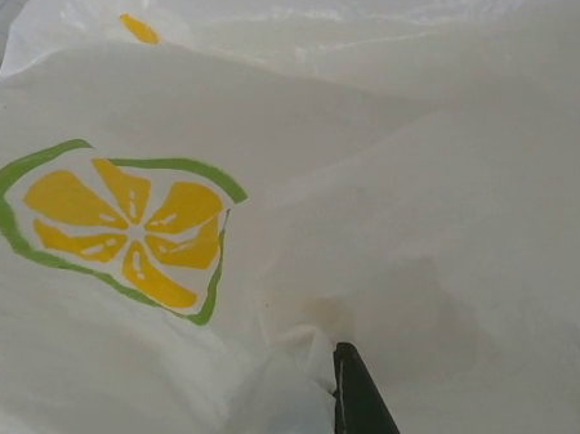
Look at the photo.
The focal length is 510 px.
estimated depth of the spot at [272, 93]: 15.4 cm
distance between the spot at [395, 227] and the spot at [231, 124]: 5.8 cm
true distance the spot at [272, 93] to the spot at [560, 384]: 11.0 cm
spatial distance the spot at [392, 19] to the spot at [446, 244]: 7.4 cm
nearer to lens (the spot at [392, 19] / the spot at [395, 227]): the spot at [395, 227]
